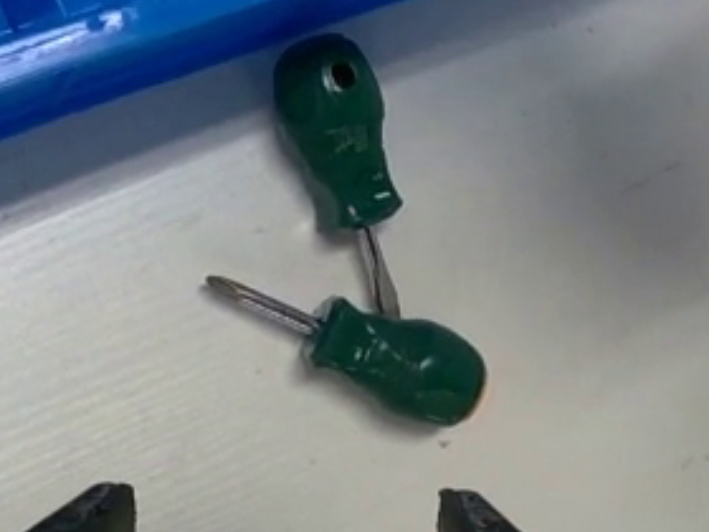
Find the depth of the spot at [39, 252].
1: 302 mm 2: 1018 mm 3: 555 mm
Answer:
1
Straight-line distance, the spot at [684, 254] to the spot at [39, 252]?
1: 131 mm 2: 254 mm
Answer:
2
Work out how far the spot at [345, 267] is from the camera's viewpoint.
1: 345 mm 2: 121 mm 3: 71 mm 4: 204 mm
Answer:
1
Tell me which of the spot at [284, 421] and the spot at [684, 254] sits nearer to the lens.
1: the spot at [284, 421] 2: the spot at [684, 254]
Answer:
1
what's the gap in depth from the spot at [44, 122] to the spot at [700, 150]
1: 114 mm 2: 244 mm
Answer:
1
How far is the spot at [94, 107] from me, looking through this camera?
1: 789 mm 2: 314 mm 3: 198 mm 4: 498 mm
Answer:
2
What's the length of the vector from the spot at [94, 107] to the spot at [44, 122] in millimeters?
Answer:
17 mm
